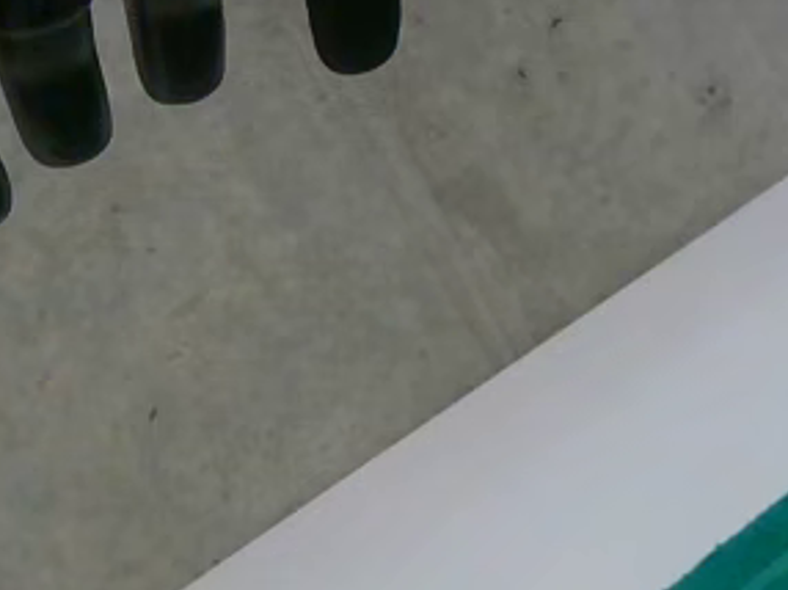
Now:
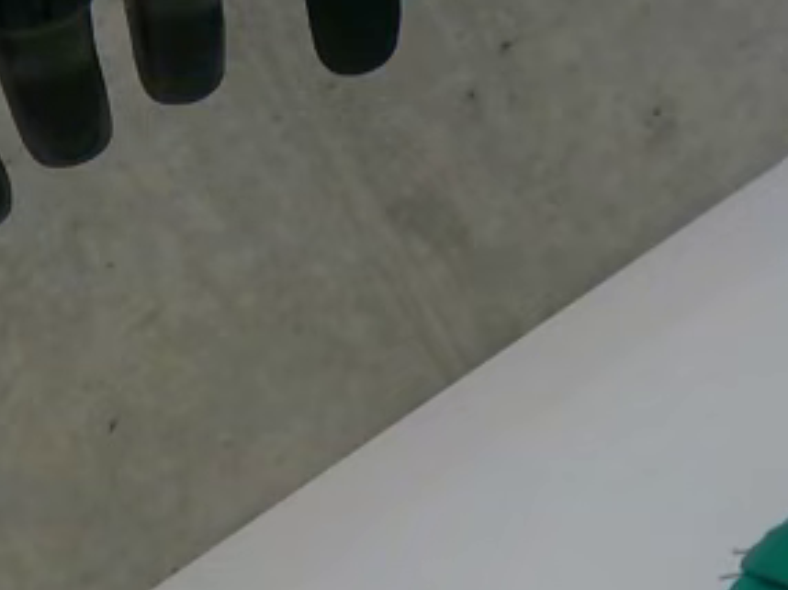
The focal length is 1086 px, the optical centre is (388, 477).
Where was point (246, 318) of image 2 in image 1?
[289, 303]
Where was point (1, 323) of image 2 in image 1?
[40, 309]
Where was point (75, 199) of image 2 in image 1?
[115, 182]
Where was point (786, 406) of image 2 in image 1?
out of view
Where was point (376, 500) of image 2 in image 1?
[424, 490]
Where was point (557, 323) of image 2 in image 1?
[609, 309]
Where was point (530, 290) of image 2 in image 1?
[580, 275]
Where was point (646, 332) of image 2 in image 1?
[704, 315]
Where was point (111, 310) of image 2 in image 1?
[152, 295]
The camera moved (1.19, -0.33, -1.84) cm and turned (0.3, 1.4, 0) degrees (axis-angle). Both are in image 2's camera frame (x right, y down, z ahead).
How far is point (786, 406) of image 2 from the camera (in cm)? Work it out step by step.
In image 1: out of view, so can't triangulate
Estimated depth ≈ 46.7 cm
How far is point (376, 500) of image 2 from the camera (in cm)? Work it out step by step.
In image 1: (424, 490)
Lens distortion: small
With the camera's turn undone = (424, 490) rotated by (-0.3, -1.4, 0) degrees = (397, 496)
Disparity in x = 397 - 376 = 21 px
Pixels from centre = 397 - 388 = 9 px
Depth = (focal length · move right - pixels from centre · move ahead) / disparity = (1086 · 1.19 - 9 · (-1.84)) / 21 = (1292.34 - (-16.56)) / 21 = 1308.9 / 21 = 62.3 cm
